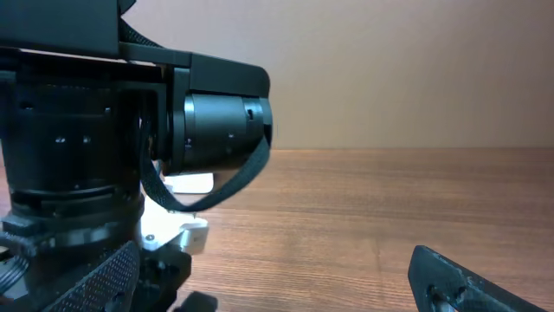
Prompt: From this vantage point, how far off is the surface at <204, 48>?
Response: approx. 56.6 centimeters

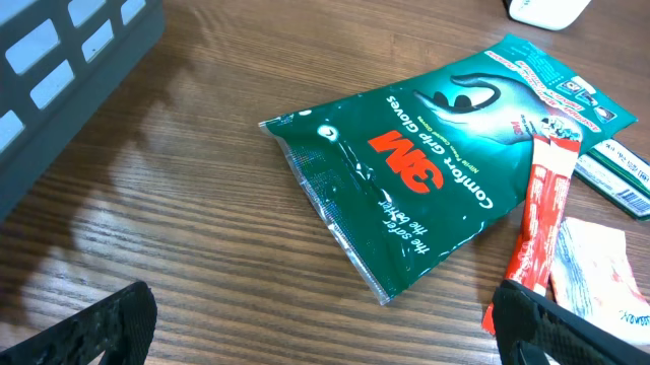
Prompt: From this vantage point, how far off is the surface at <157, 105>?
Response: approx. 22.2 centimeters

